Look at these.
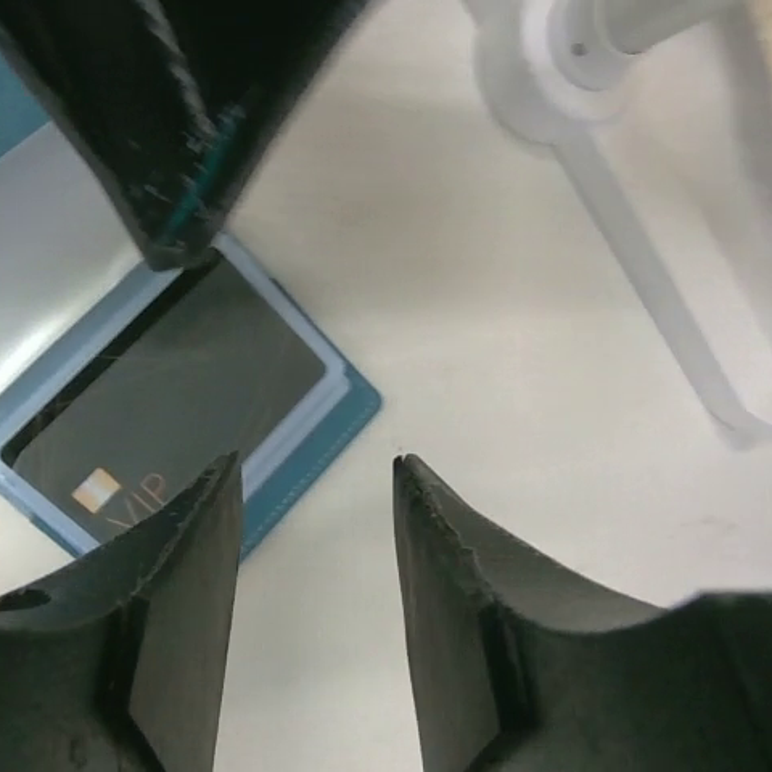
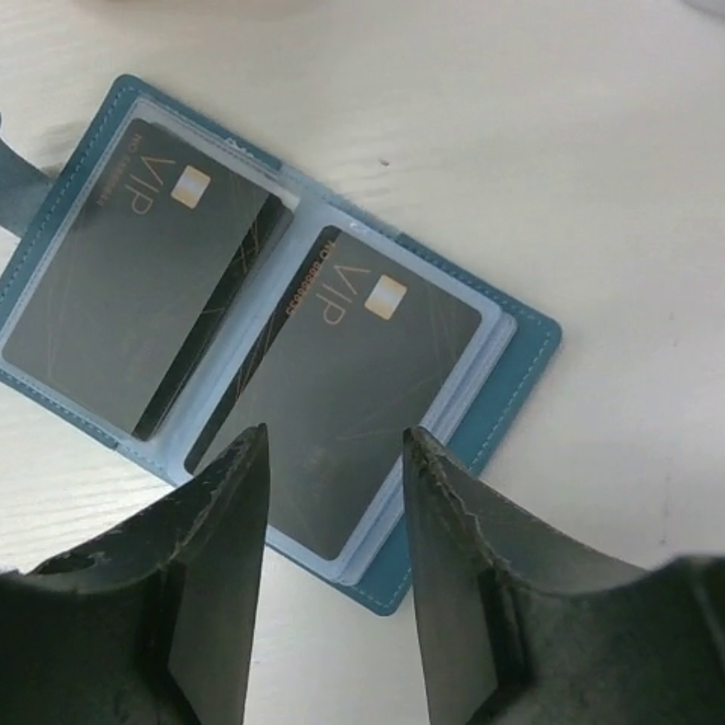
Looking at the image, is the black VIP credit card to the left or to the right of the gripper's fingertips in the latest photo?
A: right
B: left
B
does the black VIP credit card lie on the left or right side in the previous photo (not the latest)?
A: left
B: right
A
